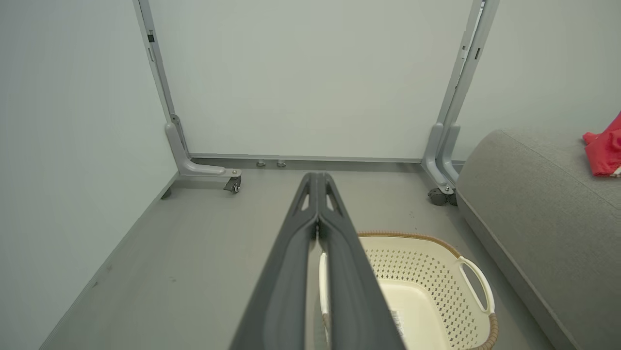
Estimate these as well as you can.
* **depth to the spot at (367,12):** 68.6 cm.
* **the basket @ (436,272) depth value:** 53.0 cm.
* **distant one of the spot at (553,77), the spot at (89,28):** The spot at (553,77).
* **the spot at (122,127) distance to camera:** 55.4 cm.
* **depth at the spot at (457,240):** 70.5 cm.
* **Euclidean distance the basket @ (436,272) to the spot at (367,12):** 71.9 cm.
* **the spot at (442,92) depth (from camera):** 81.5 cm.
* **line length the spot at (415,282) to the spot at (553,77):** 86.6 cm.
